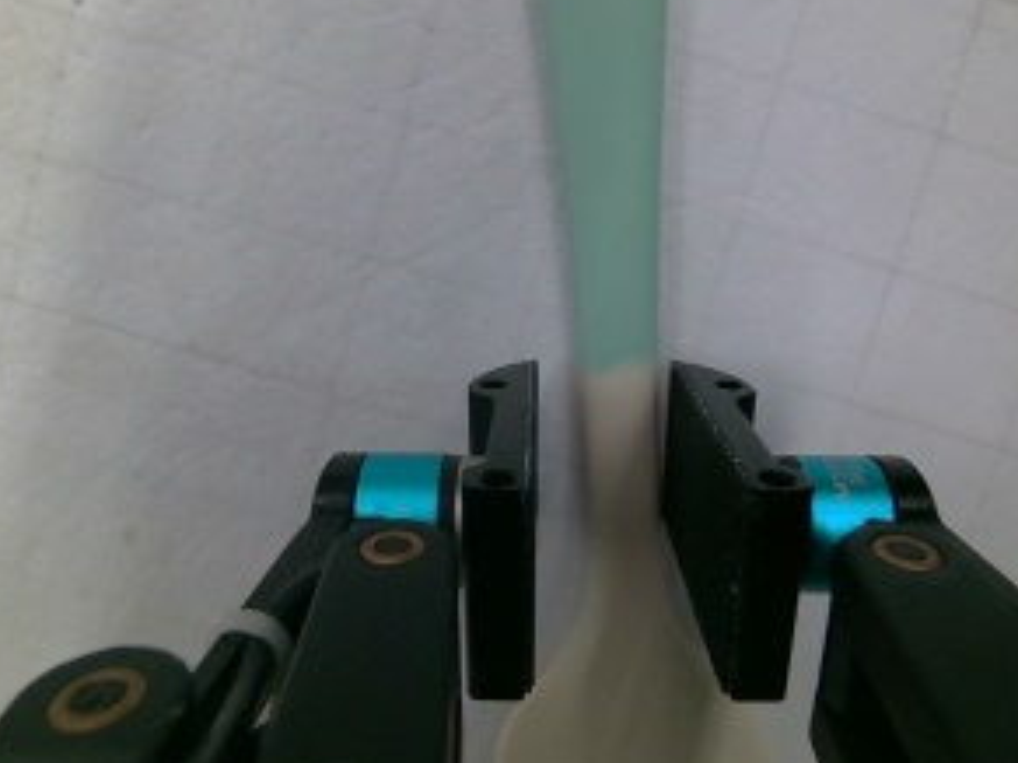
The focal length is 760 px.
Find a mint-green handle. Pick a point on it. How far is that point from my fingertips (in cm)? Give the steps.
Where the fingertips would meet: at (596, 442), depth ≈ 11.4 cm
Mint-green handle: at (617, 85), depth ≈ 10.4 cm
Forward = object depth − fingertip depth = 10.4 − 11.4 = -1.0 cm
Right of the fingertips ≈ 0.2 cm
Down from the fingertips ≈ -4.9 cm
Distance = √(forward² + right² + down²) = √((-1.0)² + 0.2² + (-4.9)²) = 5.0 cm
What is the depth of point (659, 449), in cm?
9.8
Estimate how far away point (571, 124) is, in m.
0.105
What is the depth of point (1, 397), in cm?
10.8
